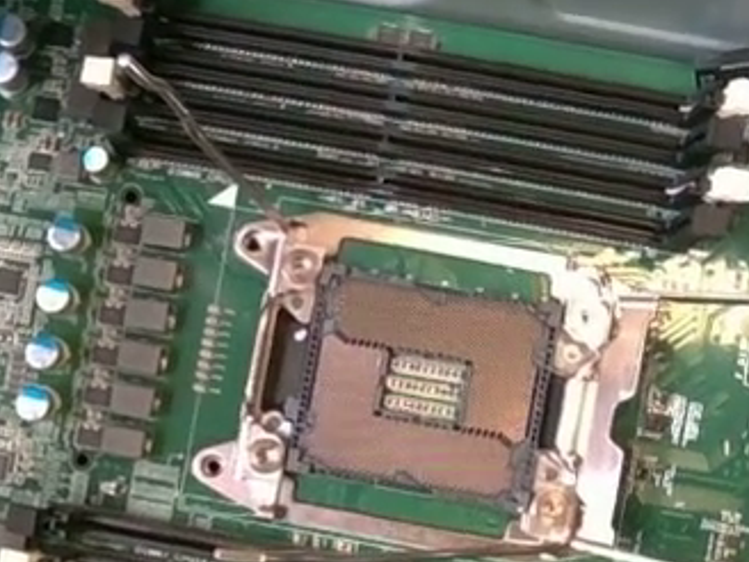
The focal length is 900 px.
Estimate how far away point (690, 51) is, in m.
0.216
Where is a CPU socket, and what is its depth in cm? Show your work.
Location: (407, 384)
Edges: (251, 359), (609, 420)
Size in the image = √((609 - 251)² + (420 - 359)²) = 363 px
Real size ≈ 8.6 cm
Distance from the camera = focal length × real size / size in the image = 900 × 8.6 / 363 = 21.3 cm
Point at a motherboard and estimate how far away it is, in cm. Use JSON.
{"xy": [553, 423], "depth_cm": 22.0}
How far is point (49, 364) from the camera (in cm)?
21.7
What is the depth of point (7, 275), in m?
0.225
